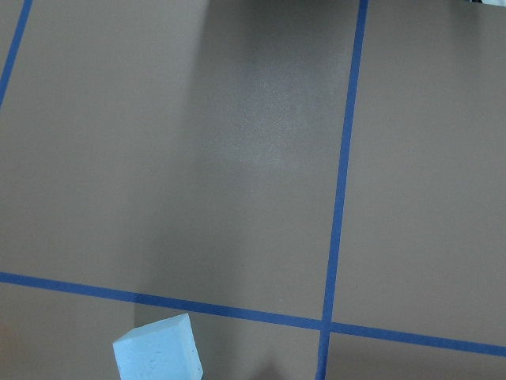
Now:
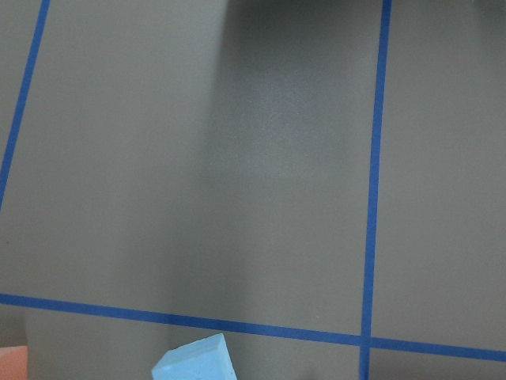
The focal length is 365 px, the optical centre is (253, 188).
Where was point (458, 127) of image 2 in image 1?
[427, 124]
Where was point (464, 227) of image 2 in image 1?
[427, 220]
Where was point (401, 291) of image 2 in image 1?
[363, 279]
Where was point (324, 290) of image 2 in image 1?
[289, 276]
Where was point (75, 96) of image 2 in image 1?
[56, 78]
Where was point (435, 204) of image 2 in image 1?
[400, 197]
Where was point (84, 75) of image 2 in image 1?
[66, 59]
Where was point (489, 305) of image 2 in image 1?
[447, 295]
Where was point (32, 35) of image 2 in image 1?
[17, 17]
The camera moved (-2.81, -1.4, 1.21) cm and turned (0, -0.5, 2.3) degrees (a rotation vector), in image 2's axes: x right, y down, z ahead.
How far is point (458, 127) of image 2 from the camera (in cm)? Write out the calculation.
In image 1: (427, 124)
Lens distortion: small
Corrected for the turn = (427, 124) rotated by (0, 0.5, -2.3) degrees = (428, 117)
Disparity in x = 428 − 458 = -30 px
Pixels from centre = 428 − 253 = 175 px
Depth = (focal length × move right − pixels from centre × move ahead) / disparity = (365 × (-2.81) − 175 × 1.21) / (-30) = (-1025.65 − 211.75) / (-30) = -1237.4 / (-30) = 41.2 cm
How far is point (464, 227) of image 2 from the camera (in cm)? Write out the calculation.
In image 1: (427, 220)
Lens distortion: small
Corrected for the turn = (427, 220) rotated by (0, 0.5, -2.3) degrees = (432, 213)
Disparity in x = 432 − 464 = -32 px
Pixels from centre = 432 − 253 = 179 px
Depth = (focal length × move right − pixels from centre × move ahead) / disparity = (365 × (-2.81) − 179 × 1.21) / (-32) = (-1025.65 − 216.59) / (-32) = -1242.24 / (-32) = 38.8 cm
